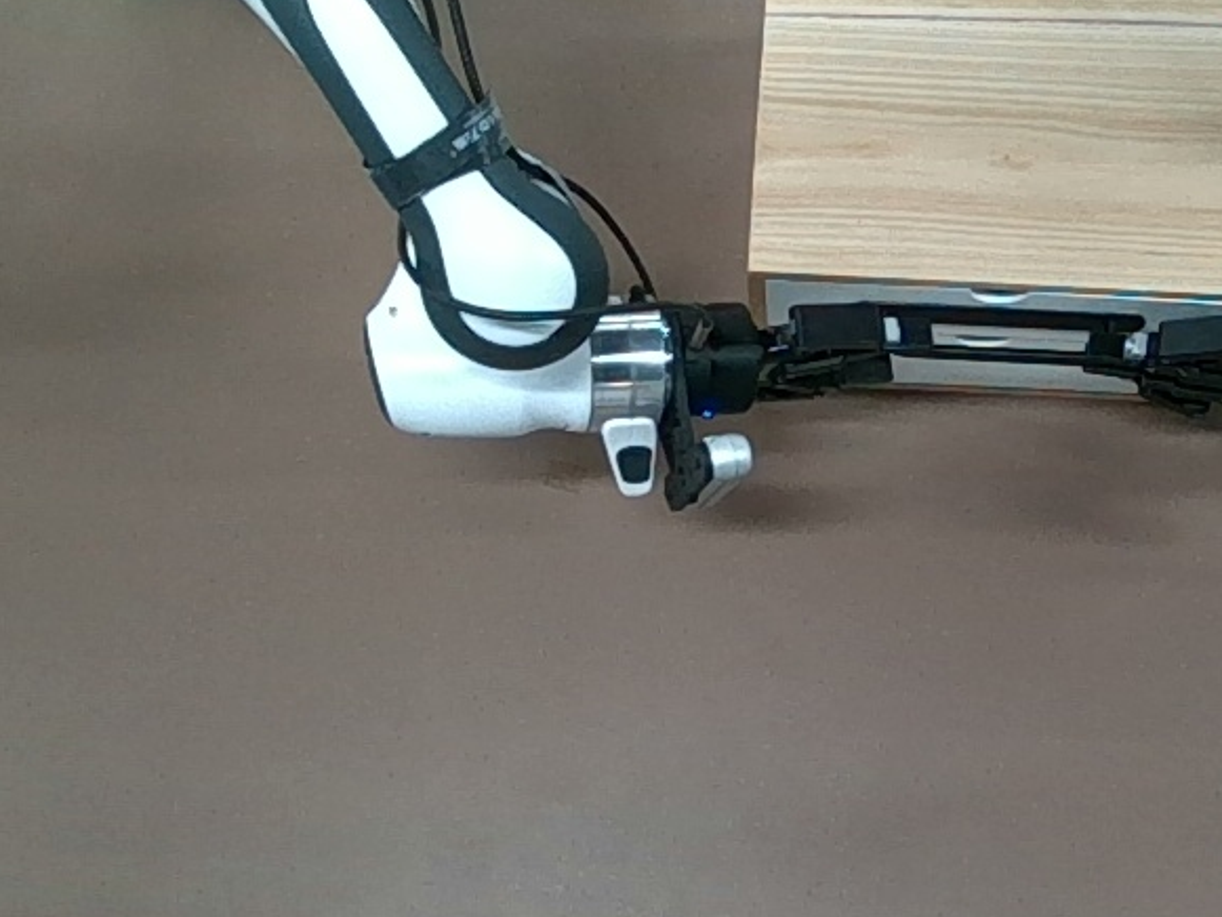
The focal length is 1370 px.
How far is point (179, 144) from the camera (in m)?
1.213
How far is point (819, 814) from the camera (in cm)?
102.5
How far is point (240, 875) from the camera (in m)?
1.010
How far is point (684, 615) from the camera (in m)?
1.074
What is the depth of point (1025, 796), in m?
1.030
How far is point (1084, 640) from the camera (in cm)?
106.6
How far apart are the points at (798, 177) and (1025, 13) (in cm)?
21.4
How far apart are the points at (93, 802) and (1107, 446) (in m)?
0.831
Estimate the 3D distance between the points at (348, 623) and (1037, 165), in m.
0.627
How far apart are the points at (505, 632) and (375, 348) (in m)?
0.324
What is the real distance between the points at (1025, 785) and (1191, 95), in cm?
51.8
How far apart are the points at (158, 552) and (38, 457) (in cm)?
13.4
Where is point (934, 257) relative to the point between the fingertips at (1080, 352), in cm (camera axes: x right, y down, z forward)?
-10.7, -6.2, -3.3
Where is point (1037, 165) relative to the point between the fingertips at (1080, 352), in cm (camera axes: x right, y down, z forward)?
-3.2, -13.0, -1.1
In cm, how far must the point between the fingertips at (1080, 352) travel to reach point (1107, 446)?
17.3
